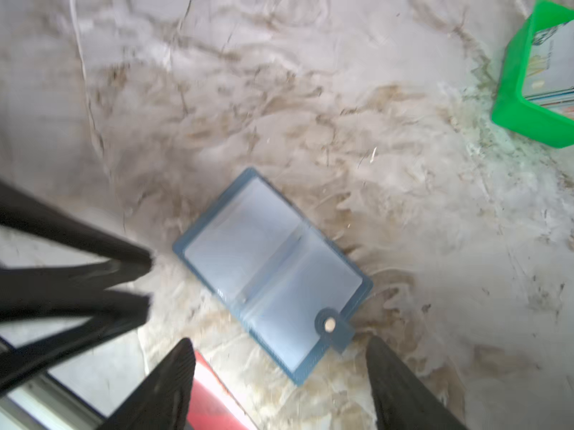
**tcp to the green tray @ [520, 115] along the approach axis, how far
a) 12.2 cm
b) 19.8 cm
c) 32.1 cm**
b

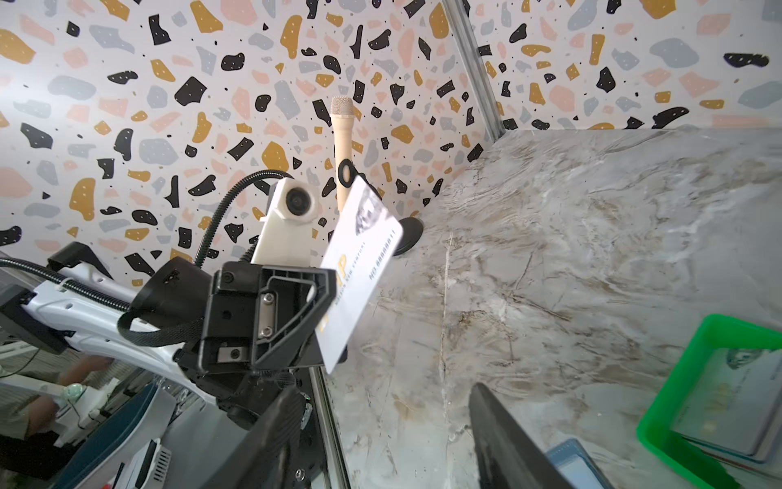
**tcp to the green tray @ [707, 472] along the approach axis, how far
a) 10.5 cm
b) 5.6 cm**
b

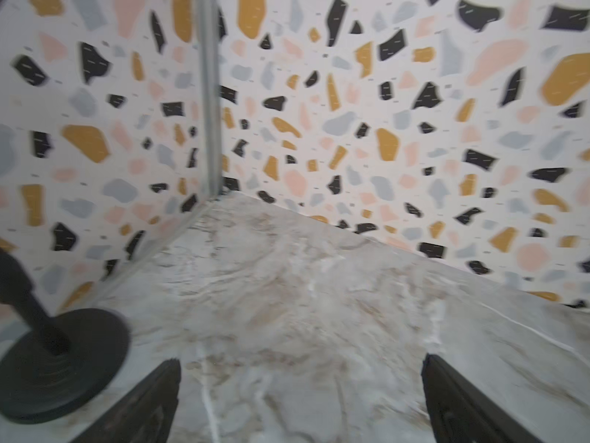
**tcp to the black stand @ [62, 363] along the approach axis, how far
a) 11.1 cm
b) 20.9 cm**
a

